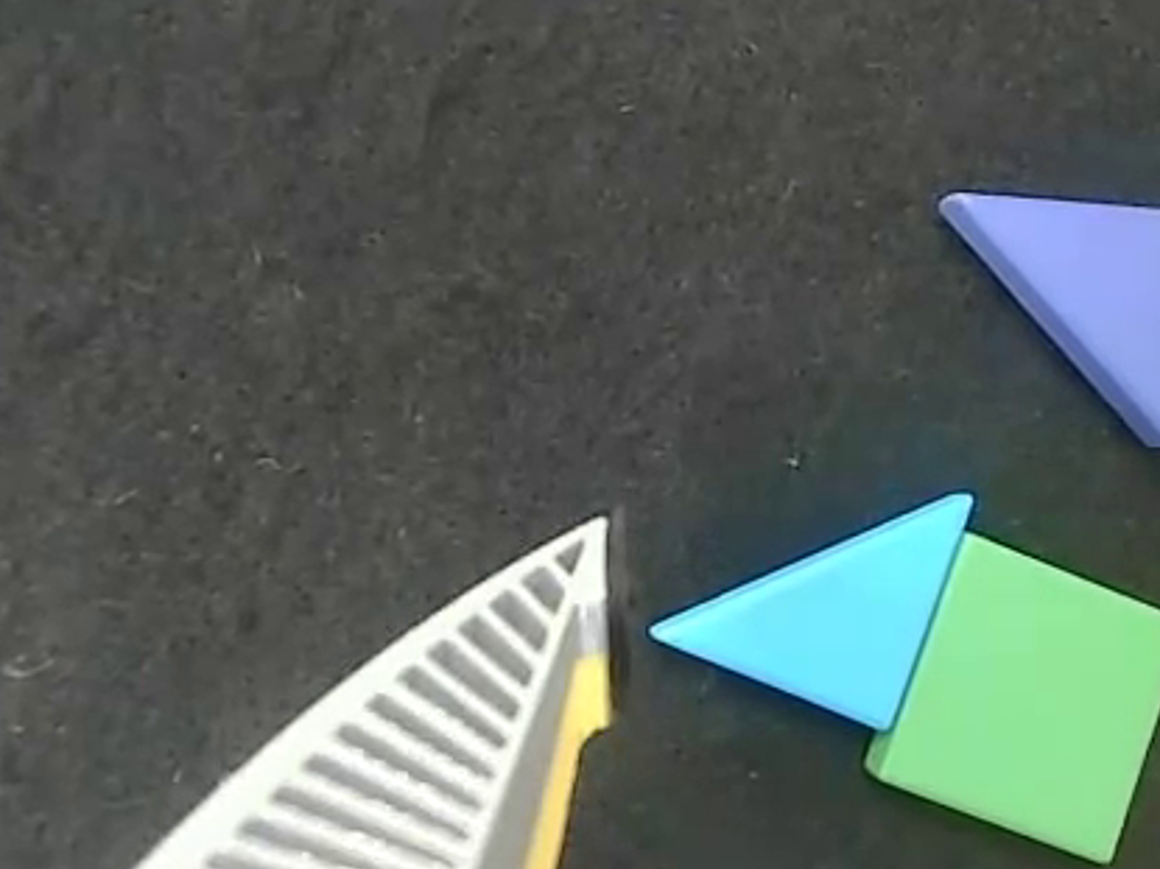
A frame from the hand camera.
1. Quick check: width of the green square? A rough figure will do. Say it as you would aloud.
three centimetres
